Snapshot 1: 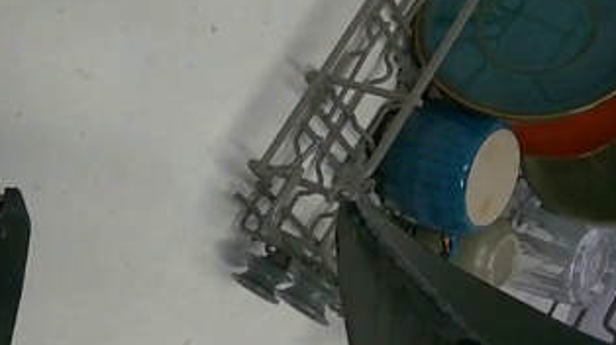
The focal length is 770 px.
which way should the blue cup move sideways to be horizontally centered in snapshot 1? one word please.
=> Left
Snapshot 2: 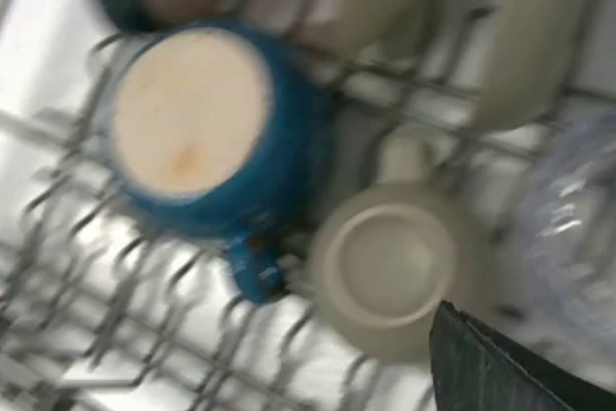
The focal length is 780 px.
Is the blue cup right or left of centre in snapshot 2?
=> Left
